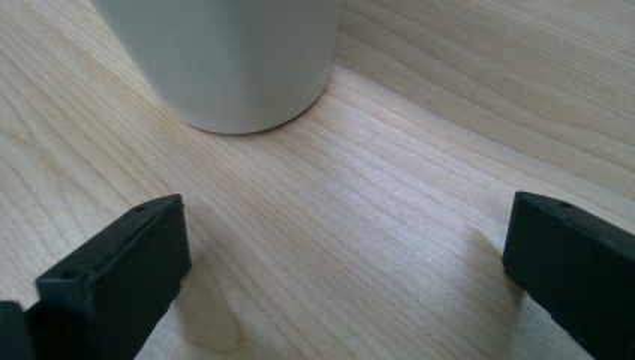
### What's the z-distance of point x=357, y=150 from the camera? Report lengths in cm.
about 11.4 cm

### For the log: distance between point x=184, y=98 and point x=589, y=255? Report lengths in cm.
about 10.7 cm

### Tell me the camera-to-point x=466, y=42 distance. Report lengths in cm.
about 13.9 cm

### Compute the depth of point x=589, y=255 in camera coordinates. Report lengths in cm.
about 6.0 cm

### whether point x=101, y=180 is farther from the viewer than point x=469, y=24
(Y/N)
N

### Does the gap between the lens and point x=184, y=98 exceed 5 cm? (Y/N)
Y

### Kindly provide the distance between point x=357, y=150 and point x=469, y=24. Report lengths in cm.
about 8.5 cm

